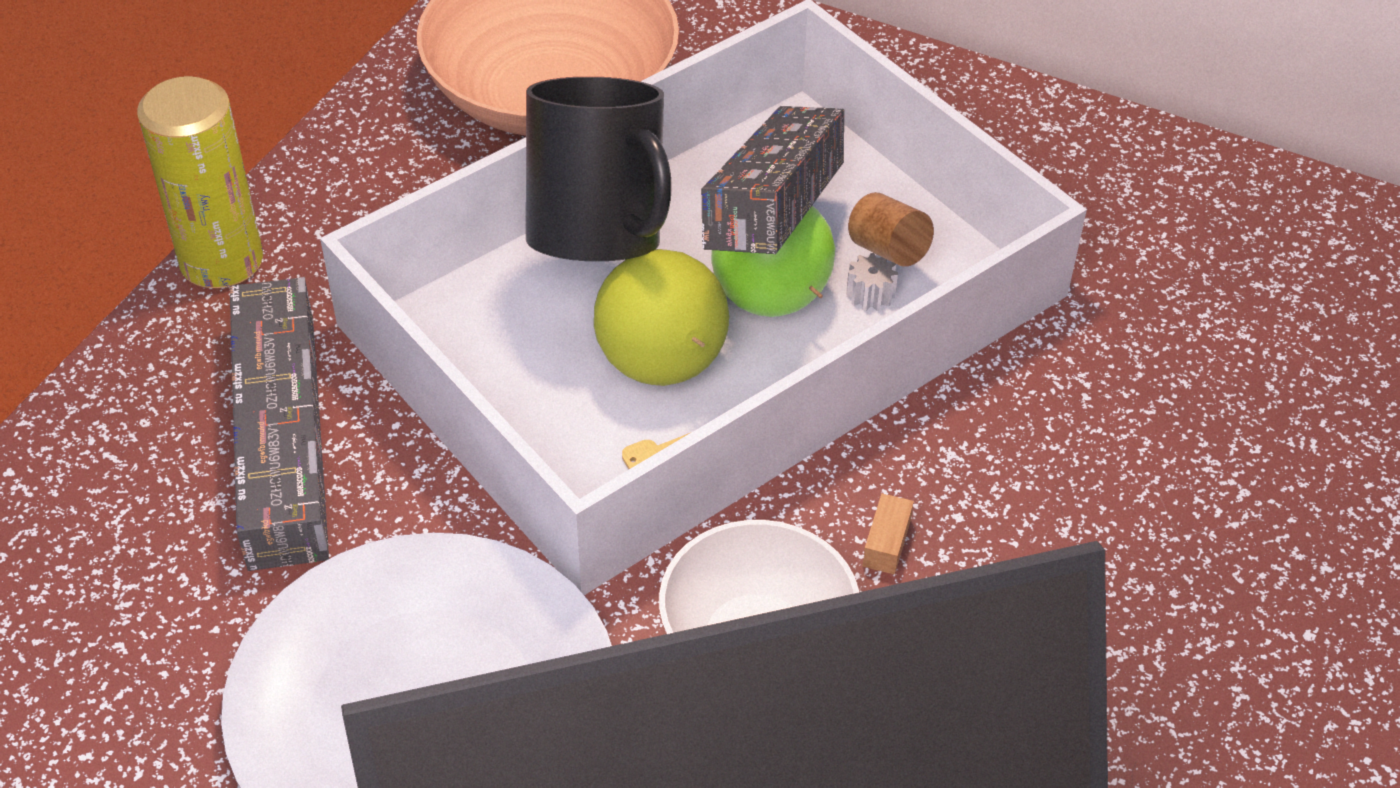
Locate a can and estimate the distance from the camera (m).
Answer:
(201, 181), 1.135 m

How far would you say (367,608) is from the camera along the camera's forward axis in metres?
1.039

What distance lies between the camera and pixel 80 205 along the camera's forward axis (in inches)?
96.40

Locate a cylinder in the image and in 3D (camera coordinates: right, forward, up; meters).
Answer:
(891, 229), at (0.117, 1.166, 0.101)

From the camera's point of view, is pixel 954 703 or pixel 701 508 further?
pixel 701 508

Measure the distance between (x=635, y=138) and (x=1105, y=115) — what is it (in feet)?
1.350

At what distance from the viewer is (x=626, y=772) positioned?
819 millimetres

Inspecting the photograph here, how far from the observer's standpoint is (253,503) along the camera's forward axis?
104.7 cm

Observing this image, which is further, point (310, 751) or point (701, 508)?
point (701, 508)

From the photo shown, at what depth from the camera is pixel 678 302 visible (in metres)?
1.098

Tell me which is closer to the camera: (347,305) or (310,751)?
(310,751)

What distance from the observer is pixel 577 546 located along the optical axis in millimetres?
1021

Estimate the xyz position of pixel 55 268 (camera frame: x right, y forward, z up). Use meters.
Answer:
(-0.802, 2.373, 0.156)

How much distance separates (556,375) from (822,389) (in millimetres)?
174

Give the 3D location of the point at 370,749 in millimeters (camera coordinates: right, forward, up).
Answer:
(-136, 785, -146)

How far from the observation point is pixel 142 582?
3.470ft

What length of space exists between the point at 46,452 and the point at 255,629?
198mm

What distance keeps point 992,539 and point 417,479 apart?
333 millimetres

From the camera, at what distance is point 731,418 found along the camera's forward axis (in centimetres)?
104.2
